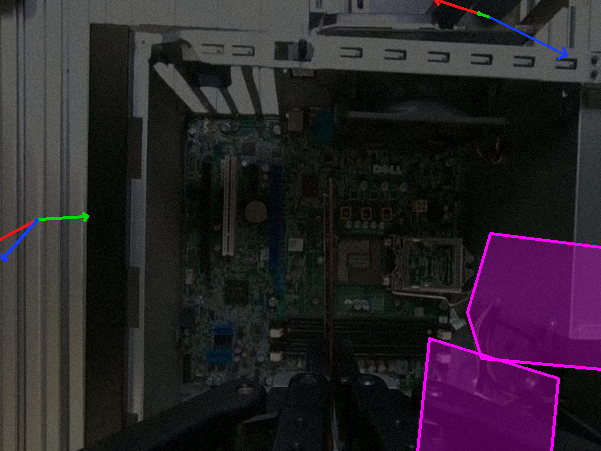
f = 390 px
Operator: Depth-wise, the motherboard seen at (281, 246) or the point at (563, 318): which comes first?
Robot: the point at (563, 318)
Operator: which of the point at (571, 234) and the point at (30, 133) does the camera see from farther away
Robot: the point at (30, 133)
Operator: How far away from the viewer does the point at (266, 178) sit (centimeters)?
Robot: 34.5 centimetres
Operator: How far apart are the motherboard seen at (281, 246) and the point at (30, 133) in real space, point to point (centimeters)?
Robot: 25.4 centimetres
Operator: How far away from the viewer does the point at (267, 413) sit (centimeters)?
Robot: 10.7 centimetres
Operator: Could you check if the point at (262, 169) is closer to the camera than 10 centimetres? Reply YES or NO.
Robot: NO
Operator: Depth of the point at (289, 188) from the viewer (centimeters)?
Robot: 35.5 centimetres
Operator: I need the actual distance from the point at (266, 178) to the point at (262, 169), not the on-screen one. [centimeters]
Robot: 0.8 centimetres
